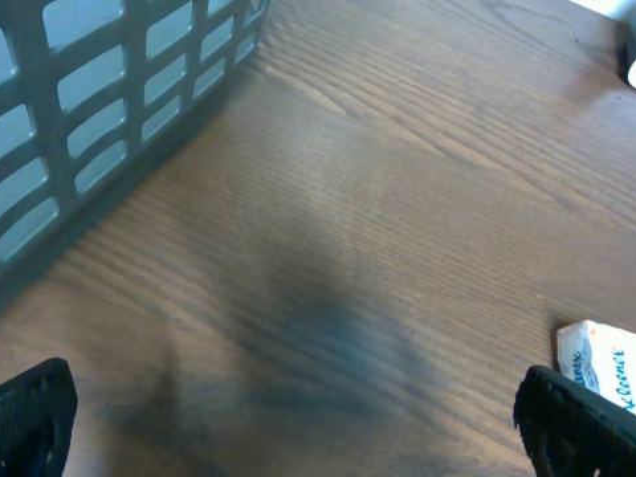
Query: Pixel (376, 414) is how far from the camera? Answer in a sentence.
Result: In camera coordinates, pixel (376, 414) has a depth of 0.192 meters.
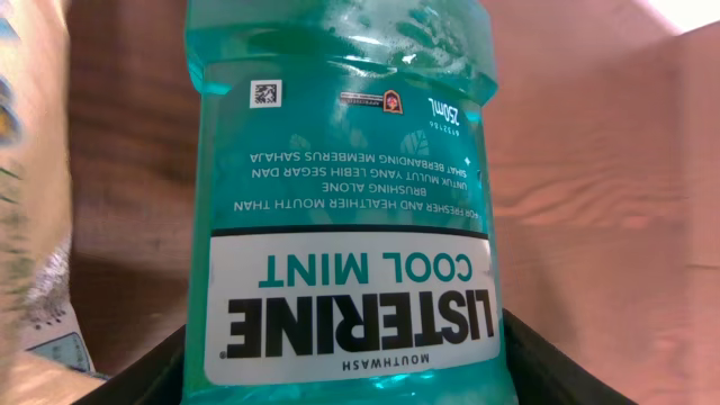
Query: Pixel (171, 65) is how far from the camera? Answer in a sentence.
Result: In camera coordinates, pixel (171, 65) has a depth of 0.185 meters.
